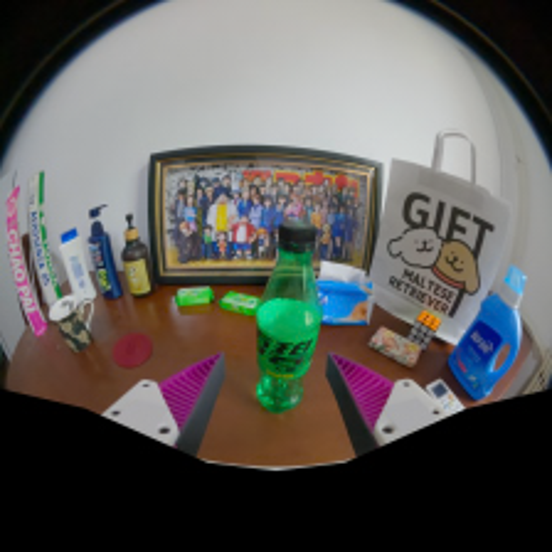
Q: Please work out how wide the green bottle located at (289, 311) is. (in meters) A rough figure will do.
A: 0.06 meters wide.
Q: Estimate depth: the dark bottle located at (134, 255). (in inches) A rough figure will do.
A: It's 17 inches away.
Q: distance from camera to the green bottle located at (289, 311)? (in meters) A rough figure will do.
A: The green bottle located at (289, 311) sits about 0.18 meters away.
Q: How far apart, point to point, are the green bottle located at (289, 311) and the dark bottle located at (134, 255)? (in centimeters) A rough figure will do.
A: approx 43 centimeters
